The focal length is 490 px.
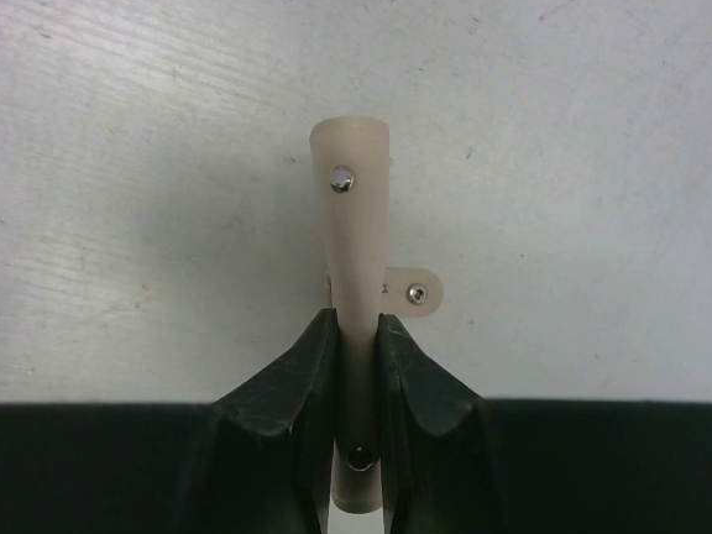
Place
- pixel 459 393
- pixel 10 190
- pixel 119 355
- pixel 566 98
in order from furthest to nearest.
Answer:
pixel 566 98
pixel 119 355
pixel 10 190
pixel 459 393

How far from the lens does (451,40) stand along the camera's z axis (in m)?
0.204

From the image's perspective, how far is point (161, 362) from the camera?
199mm

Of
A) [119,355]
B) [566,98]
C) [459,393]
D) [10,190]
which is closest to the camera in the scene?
[459,393]

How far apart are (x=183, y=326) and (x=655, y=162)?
24.7cm

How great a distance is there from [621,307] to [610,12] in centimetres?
15.1

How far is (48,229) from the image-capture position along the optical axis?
0.176m

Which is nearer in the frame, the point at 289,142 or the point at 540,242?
the point at 289,142

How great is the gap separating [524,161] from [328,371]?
16.7cm

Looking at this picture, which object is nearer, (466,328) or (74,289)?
(74,289)

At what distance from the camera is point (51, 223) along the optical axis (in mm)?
176

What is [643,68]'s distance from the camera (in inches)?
9.26

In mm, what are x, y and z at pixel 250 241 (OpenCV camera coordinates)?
(-43, -10, 198)

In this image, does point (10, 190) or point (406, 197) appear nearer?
point (10, 190)

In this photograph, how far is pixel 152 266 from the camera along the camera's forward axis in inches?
7.47

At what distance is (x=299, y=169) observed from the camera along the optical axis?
0.198m

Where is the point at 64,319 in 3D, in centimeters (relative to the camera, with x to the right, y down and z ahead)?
(-11.0, 2.0, 18.5)

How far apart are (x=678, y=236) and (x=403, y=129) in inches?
6.95

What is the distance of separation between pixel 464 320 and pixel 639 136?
132mm

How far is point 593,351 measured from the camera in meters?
0.267

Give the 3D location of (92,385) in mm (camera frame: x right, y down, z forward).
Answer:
(-104, 46, 193)

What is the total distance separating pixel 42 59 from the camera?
164 millimetres

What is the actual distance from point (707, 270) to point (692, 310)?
1.00 inches
